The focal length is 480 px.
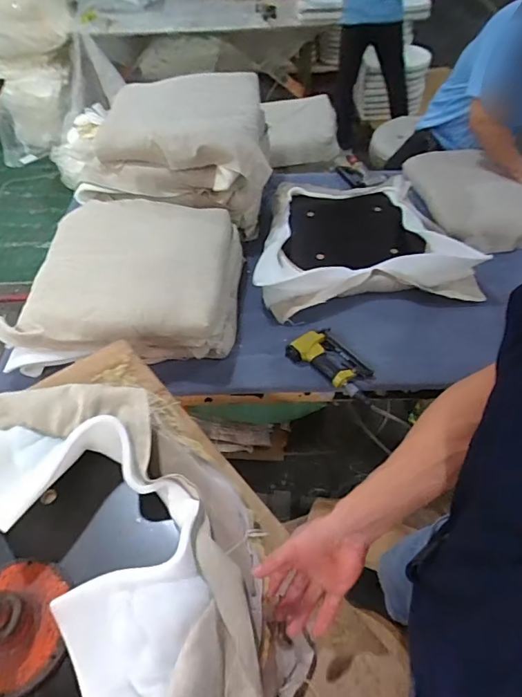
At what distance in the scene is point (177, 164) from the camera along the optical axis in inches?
52.35

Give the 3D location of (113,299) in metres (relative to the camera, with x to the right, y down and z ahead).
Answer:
(-0.341, -0.113, 1.108)

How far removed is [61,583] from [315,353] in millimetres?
780

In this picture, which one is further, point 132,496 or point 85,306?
point 85,306

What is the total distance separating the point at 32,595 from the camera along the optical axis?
57.1 centimetres

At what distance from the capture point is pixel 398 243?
4.888 feet

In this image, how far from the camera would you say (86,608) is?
1.728 feet

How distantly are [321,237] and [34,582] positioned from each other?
117.0 centimetres

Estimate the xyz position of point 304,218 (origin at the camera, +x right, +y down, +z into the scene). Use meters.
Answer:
(0.136, -0.410, 1.509)

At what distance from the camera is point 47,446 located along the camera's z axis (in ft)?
2.297

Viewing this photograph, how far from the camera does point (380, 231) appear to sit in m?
1.500

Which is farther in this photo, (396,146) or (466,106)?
(396,146)

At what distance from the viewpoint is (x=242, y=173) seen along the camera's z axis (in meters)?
1.334

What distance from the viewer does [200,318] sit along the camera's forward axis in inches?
44.13

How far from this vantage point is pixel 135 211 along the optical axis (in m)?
1.267

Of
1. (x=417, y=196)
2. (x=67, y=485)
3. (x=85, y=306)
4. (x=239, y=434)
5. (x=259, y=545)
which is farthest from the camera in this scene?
(x=239, y=434)

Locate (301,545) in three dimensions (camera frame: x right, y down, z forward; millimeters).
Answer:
(46, 224, 543)

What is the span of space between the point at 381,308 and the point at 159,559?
928 mm

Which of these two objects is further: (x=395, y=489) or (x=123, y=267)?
(x=123, y=267)

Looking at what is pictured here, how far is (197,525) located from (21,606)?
21.3 cm

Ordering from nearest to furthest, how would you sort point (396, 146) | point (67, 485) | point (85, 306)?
1. point (67, 485)
2. point (85, 306)
3. point (396, 146)

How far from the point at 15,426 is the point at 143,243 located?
2.032 feet

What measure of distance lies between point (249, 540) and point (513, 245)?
1.304 meters
